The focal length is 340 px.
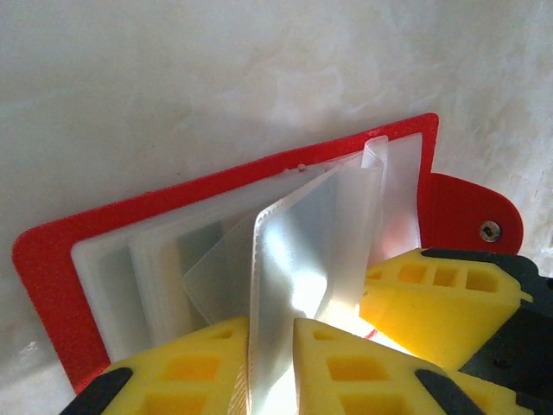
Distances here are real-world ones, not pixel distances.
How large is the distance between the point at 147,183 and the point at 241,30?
0.158 feet

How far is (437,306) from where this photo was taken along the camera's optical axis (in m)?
0.124

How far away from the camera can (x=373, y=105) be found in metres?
0.129

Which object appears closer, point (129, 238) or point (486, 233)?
point (129, 238)

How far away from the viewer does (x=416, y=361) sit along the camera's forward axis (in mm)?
66

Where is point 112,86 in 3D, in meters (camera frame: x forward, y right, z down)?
(0.077, -0.036, -0.028)

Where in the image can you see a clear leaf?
[294, 251]

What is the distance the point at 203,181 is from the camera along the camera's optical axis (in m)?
0.095

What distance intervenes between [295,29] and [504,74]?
145 mm

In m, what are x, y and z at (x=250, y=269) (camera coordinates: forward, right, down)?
(0.109, -0.007, 0.019)

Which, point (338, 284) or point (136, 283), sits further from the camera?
point (338, 284)

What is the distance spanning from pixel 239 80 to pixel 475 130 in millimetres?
147

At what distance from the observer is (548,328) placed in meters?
0.109

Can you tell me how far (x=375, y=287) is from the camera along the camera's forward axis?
13.3 centimetres

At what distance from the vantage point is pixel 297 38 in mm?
102

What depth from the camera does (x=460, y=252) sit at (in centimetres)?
13.6

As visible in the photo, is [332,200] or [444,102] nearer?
[332,200]
